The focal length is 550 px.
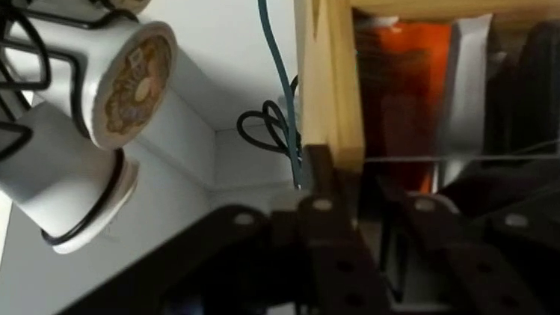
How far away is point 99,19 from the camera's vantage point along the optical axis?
0.178 m

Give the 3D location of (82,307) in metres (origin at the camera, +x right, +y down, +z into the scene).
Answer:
(-0.033, 0.025, 0.092)

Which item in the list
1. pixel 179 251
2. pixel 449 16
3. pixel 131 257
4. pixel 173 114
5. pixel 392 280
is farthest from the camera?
pixel 173 114

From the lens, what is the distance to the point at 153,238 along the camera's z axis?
71.7cm

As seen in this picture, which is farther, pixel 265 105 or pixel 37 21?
pixel 265 105

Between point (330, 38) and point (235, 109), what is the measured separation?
701mm

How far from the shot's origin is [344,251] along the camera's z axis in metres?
0.105

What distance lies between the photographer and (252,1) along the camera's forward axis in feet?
1.963

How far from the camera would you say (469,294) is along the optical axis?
0.310ft

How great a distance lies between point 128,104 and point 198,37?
49.2 centimetres

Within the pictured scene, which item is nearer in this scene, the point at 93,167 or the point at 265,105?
the point at 93,167

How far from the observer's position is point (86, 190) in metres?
0.207

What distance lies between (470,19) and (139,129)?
0.404 ft

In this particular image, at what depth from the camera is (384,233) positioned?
0.462 feet

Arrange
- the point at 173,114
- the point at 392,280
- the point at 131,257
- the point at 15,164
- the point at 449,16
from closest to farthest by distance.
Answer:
the point at 392,280 → the point at 449,16 → the point at 15,164 → the point at 131,257 → the point at 173,114

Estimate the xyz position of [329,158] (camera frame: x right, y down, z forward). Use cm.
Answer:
(1.4, 0.0, 15.7)

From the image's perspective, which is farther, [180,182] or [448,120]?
[180,182]

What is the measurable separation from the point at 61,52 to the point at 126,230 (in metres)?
0.516

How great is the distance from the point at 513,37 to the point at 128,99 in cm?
12.9

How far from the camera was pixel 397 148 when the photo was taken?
171mm

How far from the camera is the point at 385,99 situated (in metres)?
0.175

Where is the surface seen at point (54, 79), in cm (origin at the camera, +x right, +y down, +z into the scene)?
(-7.5, -2.6, 17.6)

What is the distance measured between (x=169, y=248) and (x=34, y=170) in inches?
4.41
